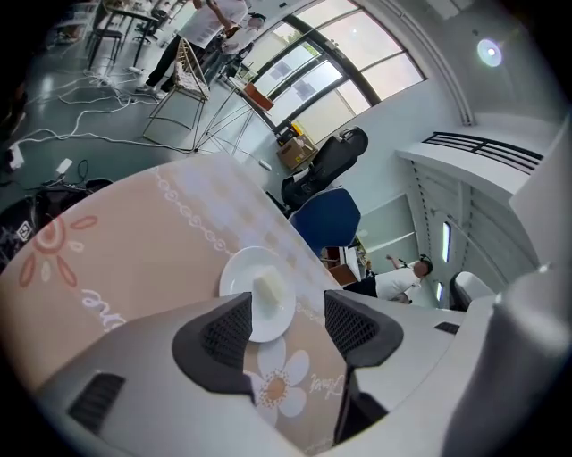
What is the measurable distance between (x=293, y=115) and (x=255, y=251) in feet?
12.37

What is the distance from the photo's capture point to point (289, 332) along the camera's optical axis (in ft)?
0.67

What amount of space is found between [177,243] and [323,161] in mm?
1171

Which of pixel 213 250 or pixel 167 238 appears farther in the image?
pixel 213 250

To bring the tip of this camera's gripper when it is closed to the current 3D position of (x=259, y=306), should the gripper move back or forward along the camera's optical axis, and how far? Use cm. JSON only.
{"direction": "forward", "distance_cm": 7.7}

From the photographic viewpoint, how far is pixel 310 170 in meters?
1.05

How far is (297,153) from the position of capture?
7.984 feet

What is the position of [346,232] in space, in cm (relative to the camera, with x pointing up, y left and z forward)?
(-4.0, -42.0, 90.9)

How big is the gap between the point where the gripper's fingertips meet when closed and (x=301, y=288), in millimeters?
191

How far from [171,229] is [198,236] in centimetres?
3.7

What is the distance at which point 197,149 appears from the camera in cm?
100.7

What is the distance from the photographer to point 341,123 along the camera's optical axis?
8.668 feet

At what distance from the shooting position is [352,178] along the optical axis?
10.071 feet

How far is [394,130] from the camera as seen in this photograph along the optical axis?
218.6 centimetres

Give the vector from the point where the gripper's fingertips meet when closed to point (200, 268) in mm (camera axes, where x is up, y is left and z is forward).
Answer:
(1, 117, 39)

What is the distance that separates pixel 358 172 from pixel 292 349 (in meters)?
3.62

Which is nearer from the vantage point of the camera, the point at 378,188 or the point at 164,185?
the point at 164,185

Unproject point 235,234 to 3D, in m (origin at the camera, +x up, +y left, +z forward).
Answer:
(-0.012, 0.085, 0.213)

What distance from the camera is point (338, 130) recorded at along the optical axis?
2.59m

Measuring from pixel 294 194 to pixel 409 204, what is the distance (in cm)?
391.2

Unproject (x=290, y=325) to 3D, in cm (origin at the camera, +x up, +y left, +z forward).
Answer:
(-17.9, -0.5, 21.2)

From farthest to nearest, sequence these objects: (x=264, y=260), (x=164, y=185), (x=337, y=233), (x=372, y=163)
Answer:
(x=372, y=163), (x=337, y=233), (x=264, y=260), (x=164, y=185)

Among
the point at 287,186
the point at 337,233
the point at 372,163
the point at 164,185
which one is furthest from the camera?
the point at 372,163

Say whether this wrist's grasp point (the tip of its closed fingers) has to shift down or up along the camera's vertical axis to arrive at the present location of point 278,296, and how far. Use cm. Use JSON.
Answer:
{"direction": "down", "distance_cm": 7.1}

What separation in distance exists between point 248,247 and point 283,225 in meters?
0.13

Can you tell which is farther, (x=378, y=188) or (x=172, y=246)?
(x=378, y=188)

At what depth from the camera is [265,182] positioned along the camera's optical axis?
168.7cm
